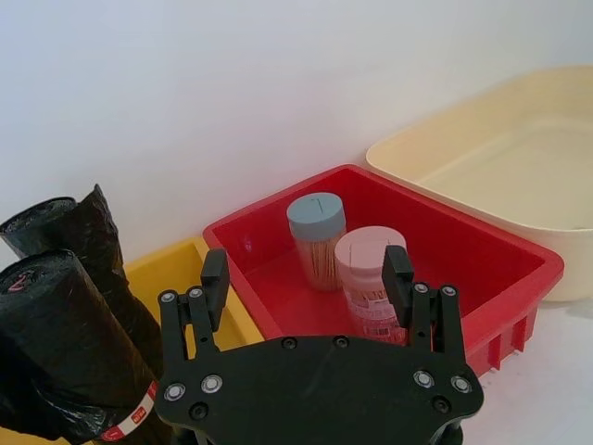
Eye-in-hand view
Q: What distance separates the spot at pixel x=254, y=371 from the camera?
A: 0.102 m
Q: Need to know the nearer one: the garbage bag at x=56, y=343 or the spot at pixel x=290, y=120. It may not be in the frame, in which case answer 'NOT_FOUND'.
A: the garbage bag at x=56, y=343
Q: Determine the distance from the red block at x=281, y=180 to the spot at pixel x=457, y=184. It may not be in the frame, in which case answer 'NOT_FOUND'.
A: NOT_FOUND
Q: depth from camera for the spot at pixel x=331, y=326
A: 0.311 m
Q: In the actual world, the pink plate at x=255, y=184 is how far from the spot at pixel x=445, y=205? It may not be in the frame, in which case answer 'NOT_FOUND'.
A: NOT_FOUND
